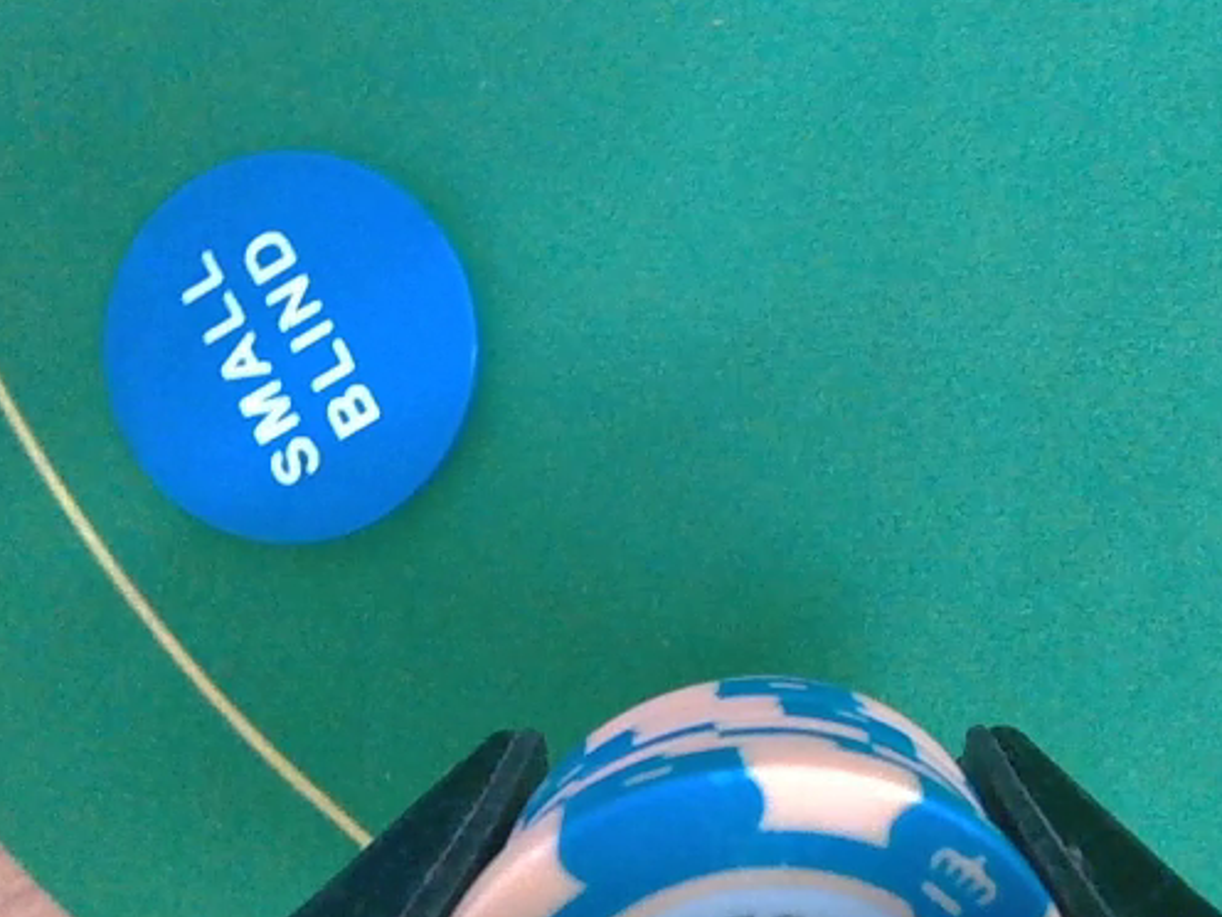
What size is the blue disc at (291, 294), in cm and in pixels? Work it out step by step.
Real span ≈ 4.8 cm
Opposite edges: (291, 154), (291, 541)
Span in pixels = 541 − 154 = 387 px
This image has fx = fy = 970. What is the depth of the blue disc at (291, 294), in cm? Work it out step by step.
Depth = focal length × real span / span in pixels = 970 × 4.8 / 387 = 12.0 cm
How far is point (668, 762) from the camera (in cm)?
6.3
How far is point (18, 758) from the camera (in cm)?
12.8
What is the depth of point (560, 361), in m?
0.122
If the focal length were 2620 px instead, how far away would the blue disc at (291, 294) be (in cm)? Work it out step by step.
Depth = focal length × real span / span in pixels = 2620 × 4.8 / 387 = 32.5 cm
